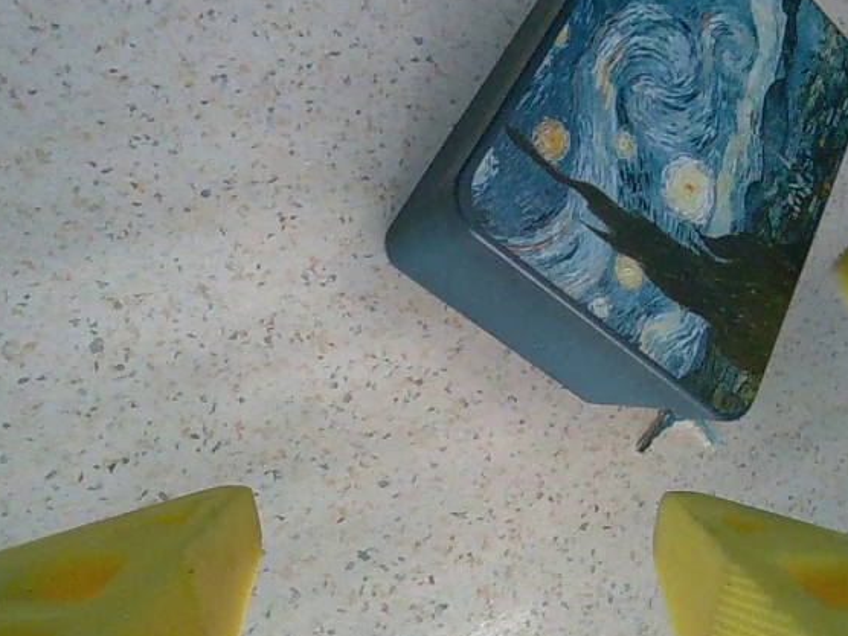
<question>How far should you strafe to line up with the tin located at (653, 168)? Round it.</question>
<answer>Approximately 6cm to the right.</answer>
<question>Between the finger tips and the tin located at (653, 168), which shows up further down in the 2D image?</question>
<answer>In the 2D image, the finger tips appear further down.</answer>
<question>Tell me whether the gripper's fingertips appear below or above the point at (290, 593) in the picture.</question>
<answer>The gripper's fingertips appear above the point at (290, 593) in the picture.</answer>
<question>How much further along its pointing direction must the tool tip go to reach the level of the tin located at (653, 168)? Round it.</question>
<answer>13cm along the approach axis.</answer>
